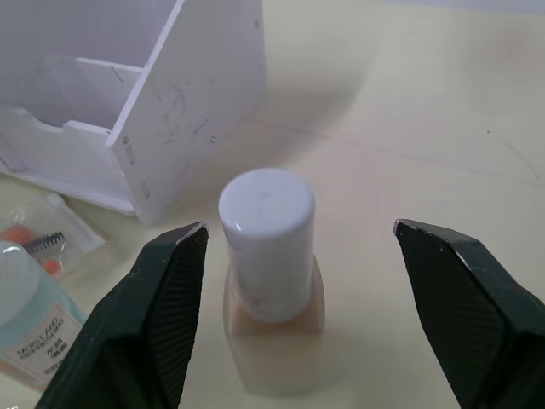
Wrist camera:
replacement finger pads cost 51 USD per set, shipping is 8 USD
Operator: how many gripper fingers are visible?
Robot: two
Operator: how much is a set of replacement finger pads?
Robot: A set of replacement finger pads costs 51 USD.
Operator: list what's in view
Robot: A white-capped bottle, part of a second bottle with a label, a small clear bag with red bits and a dark spring-like part, a white open box or organizer, and two black gripper fingers over a pale tabletop.
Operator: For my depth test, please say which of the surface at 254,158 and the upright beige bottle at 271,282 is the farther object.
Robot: the surface at 254,158
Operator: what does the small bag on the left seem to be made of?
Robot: clear plastic
